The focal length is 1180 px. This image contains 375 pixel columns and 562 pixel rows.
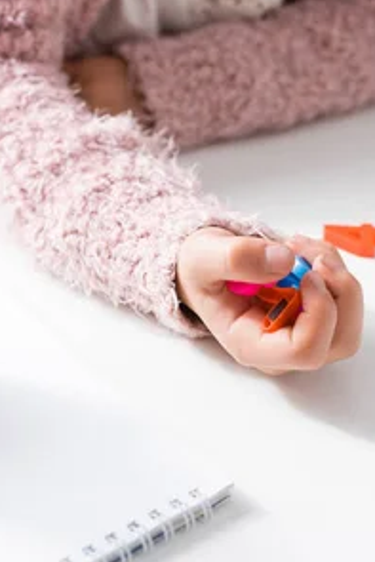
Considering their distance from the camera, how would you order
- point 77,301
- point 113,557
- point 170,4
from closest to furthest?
point 113,557 < point 77,301 < point 170,4

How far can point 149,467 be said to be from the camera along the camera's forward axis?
48cm

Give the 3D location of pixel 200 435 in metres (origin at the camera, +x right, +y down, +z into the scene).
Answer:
(0.01, 0.07, 0.51)

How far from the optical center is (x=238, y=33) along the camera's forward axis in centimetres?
83

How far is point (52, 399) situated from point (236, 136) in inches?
13.4

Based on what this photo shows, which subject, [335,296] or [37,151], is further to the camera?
[37,151]

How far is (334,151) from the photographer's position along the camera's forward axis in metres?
0.79

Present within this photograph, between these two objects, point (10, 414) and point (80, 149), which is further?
point (80, 149)

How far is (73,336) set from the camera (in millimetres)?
587

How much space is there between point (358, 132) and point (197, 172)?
0.43 ft

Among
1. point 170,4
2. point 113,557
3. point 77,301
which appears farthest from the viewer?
point 170,4

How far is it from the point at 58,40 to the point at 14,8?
1.8 inches

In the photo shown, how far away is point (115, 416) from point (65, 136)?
205 millimetres

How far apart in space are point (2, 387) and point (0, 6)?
0.29 metres

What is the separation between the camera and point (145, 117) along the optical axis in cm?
80

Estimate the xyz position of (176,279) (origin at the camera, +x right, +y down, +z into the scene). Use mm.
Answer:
(-5, -1, 570)

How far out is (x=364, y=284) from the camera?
2.06 ft

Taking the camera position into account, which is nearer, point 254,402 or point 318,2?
point 254,402

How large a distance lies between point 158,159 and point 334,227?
0.35 feet

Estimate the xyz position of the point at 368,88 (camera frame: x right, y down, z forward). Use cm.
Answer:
(13, -14, 85)

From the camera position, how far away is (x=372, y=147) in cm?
80

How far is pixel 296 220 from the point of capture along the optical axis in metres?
0.70

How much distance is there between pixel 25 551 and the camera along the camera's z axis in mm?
439
